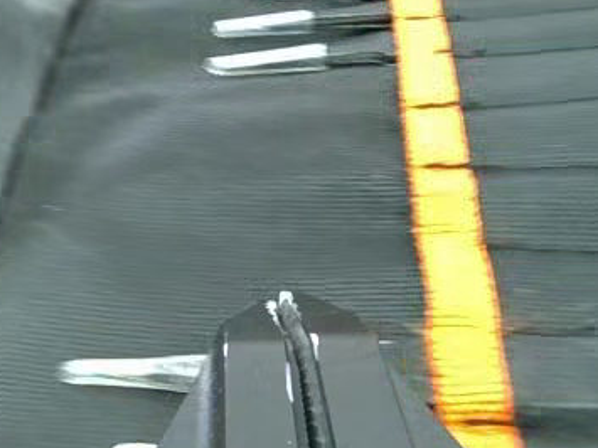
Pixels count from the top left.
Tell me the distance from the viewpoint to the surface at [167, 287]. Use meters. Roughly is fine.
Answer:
0.12 meters from the camera.
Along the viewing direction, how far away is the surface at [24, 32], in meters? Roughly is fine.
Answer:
It's 0.17 meters away.
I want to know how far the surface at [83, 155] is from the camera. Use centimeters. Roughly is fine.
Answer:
I'd say 14 centimeters.
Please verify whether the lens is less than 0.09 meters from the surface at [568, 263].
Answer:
no
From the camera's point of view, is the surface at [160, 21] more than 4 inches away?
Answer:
yes
